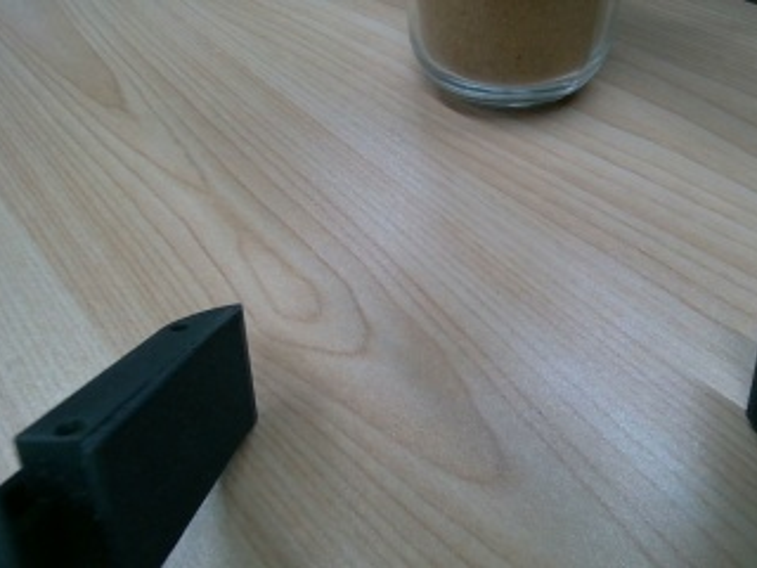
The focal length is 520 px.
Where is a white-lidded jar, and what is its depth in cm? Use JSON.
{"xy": [509, 46], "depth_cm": 14.3}
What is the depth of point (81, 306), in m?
0.121
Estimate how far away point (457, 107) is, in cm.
16.7
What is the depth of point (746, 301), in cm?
12.1
